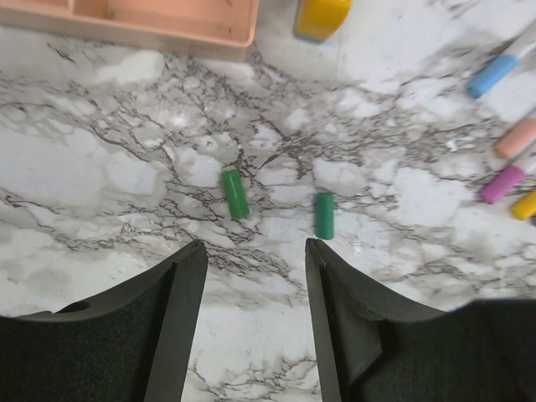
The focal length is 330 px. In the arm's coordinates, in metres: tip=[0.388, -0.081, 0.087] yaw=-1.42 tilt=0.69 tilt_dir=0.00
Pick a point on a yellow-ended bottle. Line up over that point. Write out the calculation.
Yellow-ended bottle: at (321, 17)
Spot straight below the gripper: (247, 214)
Gap right in the picture ≈ 0.038 m
Gap up in the picture ≈ 0.109 m
Picture right, in the arm's axes = (cos(yaw), sin(yaw)) = (cos(-1.42), sin(-1.42)) = (0.150, -0.989)
Picture up, in the arm's axes = (-sin(yaw), cos(yaw)) = (0.989, 0.150)
Move = gap right × picture right + gap up × picture up = 0.038 × (0.150, -0.989) + 0.109 × (0.989, 0.150) = (0.114, -0.021) m
Target = tip + move = (0.388, -0.081) + (0.114, -0.021) = (0.502, -0.102) m
Length of the move = √(0.114² + (-0.021)²) = 0.116 m
Lined up to begin with (within 0.02 m)? 0.116 ≥ 0.02, so no
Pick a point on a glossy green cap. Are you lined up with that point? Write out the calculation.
Glossy green cap: at (231, 179)
Spot straight below the gripper: (247, 214)
Gap right in the picture ≈ -0.010 m
Gap up in the picture ≈ 0.024 m
Picture right, in the arm's axes = (cos(yaw), sin(yaw)) = (cos(-1.42), sin(-1.42)) = (0.150, -0.989)
Picture up, in the arm's axes = (-sin(yaw), cos(yaw)) = (0.989, 0.150)
Move = gap right × picture right + gap up × picture up = -0.010 × (0.150, -0.989) + 0.024 × (0.989, 0.150) = (0.022, 0.013) m
Target = tip + move = (0.388, -0.081) + (0.022, 0.013) = (0.410, -0.068) m
Length of the move = √(0.022² + 0.013²) = 0.026 m
Lined up (within 0.02 m)? 0.026 ≥ 0.02, so no
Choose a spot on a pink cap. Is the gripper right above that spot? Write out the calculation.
Pink cap: at (512, 175)
Spot straight below the gripper: (247, 214)
Gap right in the picture ≈ 0.188 m
Gap up in the picture ≈ 0.023 m
Picture right, in the arm's axes = (cos(yaw), sin(yaw)) = (cos(-1.42), sin(-1.42)) = (0.150, -0.989)
Picture up, in the arm's axes = (-sin(yaw), cos(yaw)) = (0.989, 0.150)
Move = gap right × picture right + gap up × picture up = 0.188 × (0.150, -0.989) + 0.023 × (0.989, 0.150) = (0.051, -0.182) m
Target = tip + move = (0.388, -0.081) + (0.051, -0.182) = (0.439, -0.263) m
Length of the move = √(0.051² + (-0.182)²) = 0.189 m
Lined up (within 0.02 m)? 0.189 ≥ 0.02, so no
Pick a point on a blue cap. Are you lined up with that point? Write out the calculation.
Blue cap: at (505, 63)
Spot straight below the gripper: (247, 214)
Gap right in the picture ≈ 0.167 m
Gap up in the picture ≈ 0.096 m
Picture right, in the arm's axes = (cos(yaw), sin(yaw)) = (cos(-1.42), sin(-1.42)) = (0.150, -0.989)
Picture up, in the arm's axes = (-sin(yaw), cos(yaw)) = (0.989, 0.150)
Move = gap right × picture right + gap up × picture up = 0.167 × (0.150, -0.989) + 0.096 × (0.989, 0.150) = (0.120, -0.151) m
Target = tip + move = (0.388, -0.081) + (0.120, -0.151) = (0.508, -0.232) m
Length of the move = √(0.120² + (-0.151)²) = 0.193 m
Lined up (within 0.02 m)? 0.193 ≥ 0.02, so no
